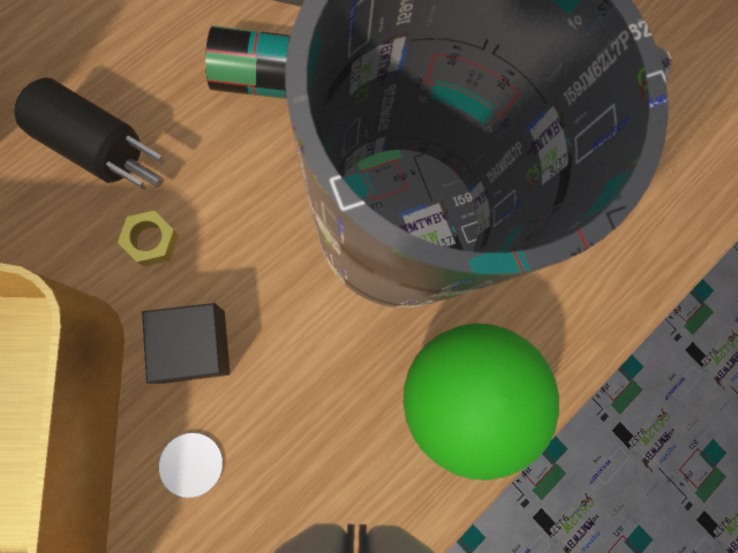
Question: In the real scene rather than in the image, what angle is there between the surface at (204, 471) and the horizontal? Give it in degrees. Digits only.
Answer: 0

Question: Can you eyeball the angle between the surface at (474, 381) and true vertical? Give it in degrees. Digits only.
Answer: 67

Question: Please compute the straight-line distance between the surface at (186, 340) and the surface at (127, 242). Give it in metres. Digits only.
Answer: 0.052

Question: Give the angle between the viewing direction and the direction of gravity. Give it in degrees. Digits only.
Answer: 12

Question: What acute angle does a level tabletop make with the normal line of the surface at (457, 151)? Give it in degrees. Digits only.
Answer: 4

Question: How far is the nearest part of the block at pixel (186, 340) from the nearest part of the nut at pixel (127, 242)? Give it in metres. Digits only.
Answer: 0.023

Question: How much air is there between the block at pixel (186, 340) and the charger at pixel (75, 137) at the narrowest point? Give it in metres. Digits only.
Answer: 0.049

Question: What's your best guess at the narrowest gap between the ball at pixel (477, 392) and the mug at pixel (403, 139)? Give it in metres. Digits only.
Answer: 0.011

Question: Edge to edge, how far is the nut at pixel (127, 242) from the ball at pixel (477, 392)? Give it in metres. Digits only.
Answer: 0.107

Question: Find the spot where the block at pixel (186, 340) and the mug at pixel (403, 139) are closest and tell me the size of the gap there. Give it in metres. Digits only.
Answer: 0.045

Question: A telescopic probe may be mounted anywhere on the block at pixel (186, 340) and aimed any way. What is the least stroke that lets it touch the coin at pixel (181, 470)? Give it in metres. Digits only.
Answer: 0.020

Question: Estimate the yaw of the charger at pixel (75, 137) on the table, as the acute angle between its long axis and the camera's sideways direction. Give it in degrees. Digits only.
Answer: 31

